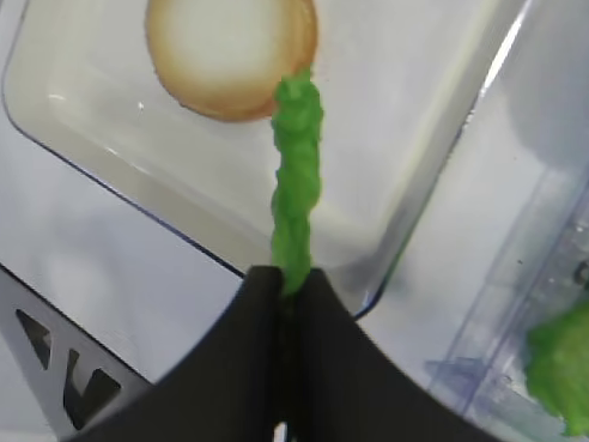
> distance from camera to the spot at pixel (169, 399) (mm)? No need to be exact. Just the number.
72
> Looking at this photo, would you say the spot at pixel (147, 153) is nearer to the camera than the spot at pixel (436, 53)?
No.
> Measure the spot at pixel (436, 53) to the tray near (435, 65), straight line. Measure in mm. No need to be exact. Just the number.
5
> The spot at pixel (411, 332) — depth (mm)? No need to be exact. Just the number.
282
